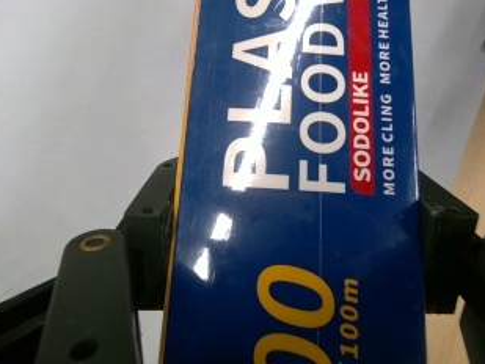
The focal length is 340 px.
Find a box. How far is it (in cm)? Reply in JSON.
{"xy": [297, 283], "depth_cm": 7.0}
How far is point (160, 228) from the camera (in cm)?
7.1
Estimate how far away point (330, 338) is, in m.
0.067
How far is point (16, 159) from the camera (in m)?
0.222
